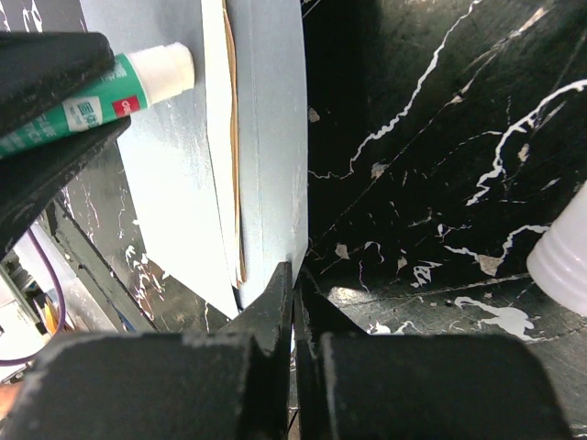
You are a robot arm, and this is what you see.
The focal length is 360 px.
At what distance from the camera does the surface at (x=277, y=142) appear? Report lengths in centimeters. 12.5
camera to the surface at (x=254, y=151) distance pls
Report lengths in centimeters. 13.5
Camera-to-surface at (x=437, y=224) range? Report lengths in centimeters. 10.2
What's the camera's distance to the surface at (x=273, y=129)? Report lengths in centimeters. 12.3
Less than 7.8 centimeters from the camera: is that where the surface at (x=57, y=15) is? No.
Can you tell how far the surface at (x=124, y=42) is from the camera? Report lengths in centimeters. 15.8
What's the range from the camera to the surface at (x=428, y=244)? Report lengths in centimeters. 10.6
